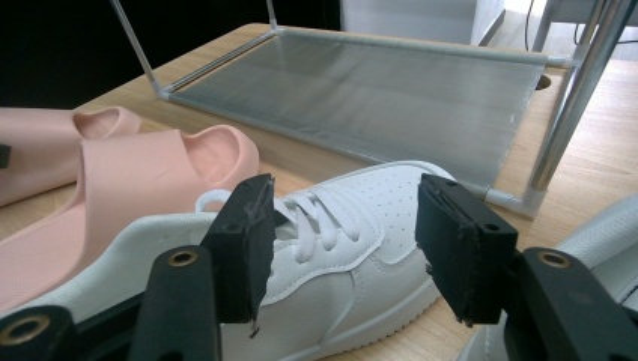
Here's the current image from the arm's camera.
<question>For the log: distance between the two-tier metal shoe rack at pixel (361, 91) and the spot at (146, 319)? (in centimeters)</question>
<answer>Approximately 38.6 centimeters.</answer>
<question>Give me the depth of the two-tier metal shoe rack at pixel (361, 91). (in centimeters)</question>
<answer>Depth: 40.5 centimeters.</answer>
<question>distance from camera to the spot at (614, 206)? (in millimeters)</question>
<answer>132 millimeters.</answer>
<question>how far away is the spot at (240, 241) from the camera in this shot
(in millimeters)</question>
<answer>Maybe 69 millimeters.</answer>
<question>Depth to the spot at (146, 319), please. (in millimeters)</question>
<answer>Around 51 millimeters.</answer>
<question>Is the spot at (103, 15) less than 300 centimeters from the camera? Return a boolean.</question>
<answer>true</answer>
